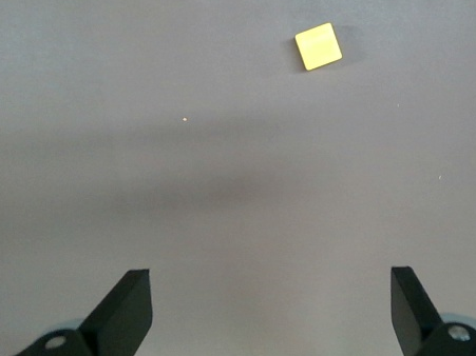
Determine the physical width of the block @ (318, 43).
(a) 51.7 cm (b) 5.1 cm (c) 23.9 cm (d) 11.1 cm
Answer:
(b)
